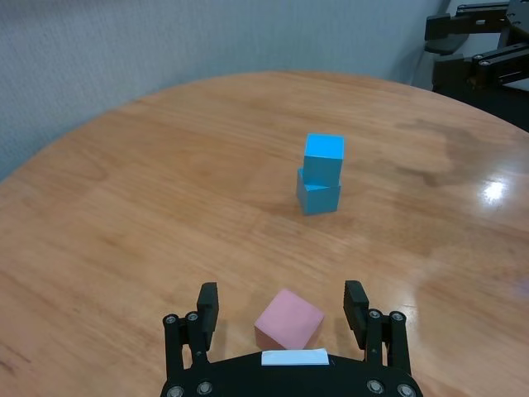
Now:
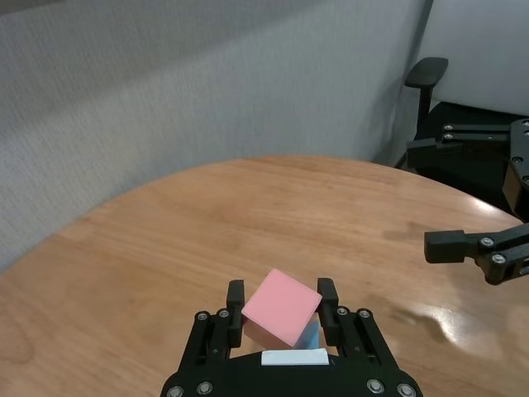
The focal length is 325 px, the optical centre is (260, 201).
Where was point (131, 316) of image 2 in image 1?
[183, 159]
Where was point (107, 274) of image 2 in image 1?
[161, 134]
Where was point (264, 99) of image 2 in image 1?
[295, 33]
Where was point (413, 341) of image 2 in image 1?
[411, 186]
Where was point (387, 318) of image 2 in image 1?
[392, 172]
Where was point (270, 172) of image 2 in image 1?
[300, 81]
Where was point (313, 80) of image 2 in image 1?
[341, 26]
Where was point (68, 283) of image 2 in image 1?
[128, 138]
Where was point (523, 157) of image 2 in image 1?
[515, 13]
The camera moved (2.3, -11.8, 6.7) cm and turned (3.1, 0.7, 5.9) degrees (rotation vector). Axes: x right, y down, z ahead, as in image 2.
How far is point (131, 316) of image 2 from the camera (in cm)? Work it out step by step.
Same point in image 1: (183, 159)
Lens distortion: small
With the camera's turn undone = (183, 159) rotated by (-3.1, -0.7, -5.9) degrees = (176, 185)
Parallax in y = 185 - 316 = -131 px
Pixels from centre = 185 - 201 = -16 px
Depth = (focal length · move down - pixels from centre · move ahead) / parallax = (325 · (-11.8) - (-16) · 6.7) / (-131) = (-3835 - (-107.2)) / (-131) = -3727.8 / (-131) = 28.5 cm
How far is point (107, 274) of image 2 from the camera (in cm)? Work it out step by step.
Same point in image 1: (161, 134)
Lens distortion: small
With the camera's turn undone = (161, 134) rotated by (-3.1, -0.7, -5.9) degrees = (152, 163)
Parallax in y = 163 - 274 = -111 px
Pixels from centre = 163 - 201 = -38 px
Depth = (focal length · move down - pixels from centre · move ahead) / parallax = (325 · (-11.8) - (-38) · 6.7) / (-111) = (-3835 - (-254.6)) / (-111) = -3580.4 / (-111) = 32.3 cm
